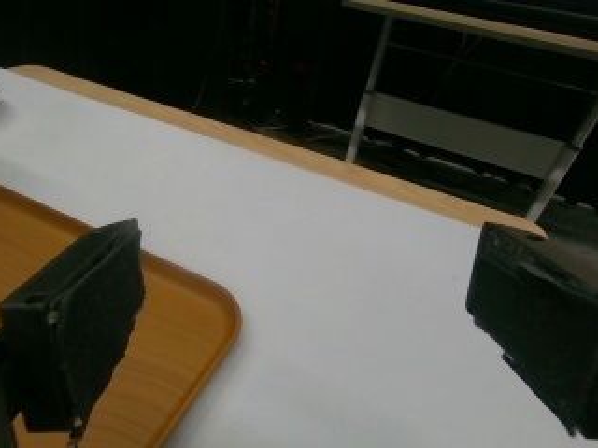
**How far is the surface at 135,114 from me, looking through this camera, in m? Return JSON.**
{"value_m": 0.495}

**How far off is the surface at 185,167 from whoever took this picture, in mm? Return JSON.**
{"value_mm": 408}

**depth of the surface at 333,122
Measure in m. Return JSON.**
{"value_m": 2.048}

